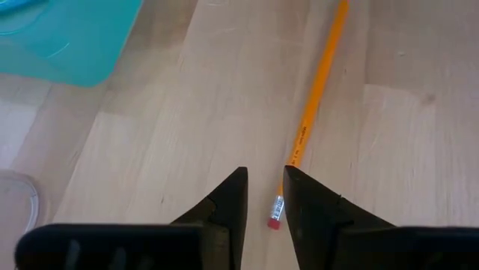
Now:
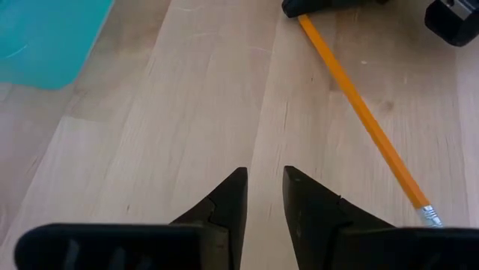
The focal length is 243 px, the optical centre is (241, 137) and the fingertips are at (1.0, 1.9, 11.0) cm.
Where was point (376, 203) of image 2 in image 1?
[417, 203]
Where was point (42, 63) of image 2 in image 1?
[80, 61]
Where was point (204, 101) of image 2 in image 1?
[235, 97]
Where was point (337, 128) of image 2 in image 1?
[373, 123]
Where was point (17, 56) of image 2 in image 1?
[57, 56]
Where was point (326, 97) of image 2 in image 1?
[361, 89]
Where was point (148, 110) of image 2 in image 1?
[179, 106]
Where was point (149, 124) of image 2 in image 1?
[180, 120]
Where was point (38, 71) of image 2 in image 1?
[76, 69]
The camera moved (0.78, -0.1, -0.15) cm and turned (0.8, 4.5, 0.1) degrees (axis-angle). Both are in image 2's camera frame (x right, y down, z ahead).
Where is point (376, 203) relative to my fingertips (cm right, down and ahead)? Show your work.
Same point in image 1: (417, 203)
Lens distortion: small
Corrected for the turn = (417, 203) rotated by (-0.8, -4.5, -0.1) degrees = (390, 203)
Disparity in x = 390 - 376 = 14 px
Pixels from centre = 390 - 241 = 149 px
Depth = (focal length * move right - pixels from centre * move ahead) / disparity = (243 * 0.78 - 149 * (-0.15)) / 14 = (189.54 - (-22.35)) / 14 = 211.89 / 14 = 15.1 cm
Right of the camera = (x - centre x) * depth / focal length = (376 - 241) * 15.1 / 243 = 8.4 cm
Down from the camera = (y - centre y) * depth / focal length = (203 - 137) * 15.1 / 243 = 4.1 cm
From the fingertips = (right, down, depth) - fingertips = (8.4, 4.1, 15.1) - (1.0, 1.9, 11.0) = (7.4, 2.2, 4.1) cm
Between the fingers? no
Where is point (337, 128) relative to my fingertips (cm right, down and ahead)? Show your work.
Same point in image 1: (373, 123)
Lens distortion: small
Corrected for the turn = (373, 123) rotated by (-0.8, -4.5, -0.1) degrees = (349, 127)
Disparity in x = 349 - 337 = 12 px
Pixels from centre = 349 - 241 = 108 px
Depth = (focal length * move right - pixels from centre * move ahead) / disparity = (243 * 0.78 - 108 * (-0.15)) / 12 = (189.54 - (-16.2)) / 12 = 205.74 / 12 = 17.1 cm
Right of the camera = (x - centre x) * depth / focal length = (337 - 241) * 17.1 / 243 = 6.8 cm
Down from the camera = (y - centre y) * depth / focal length = (128 - 137) * 17.1 / 243 = -0.6 cm
From the fingertips = (right, down, depth) - fingertips = (6.8, -0.6, 17.1) - (1.0, 1.9, 11.0) = (5.8, -2.5, 6.1) cm
Between the fingers? no
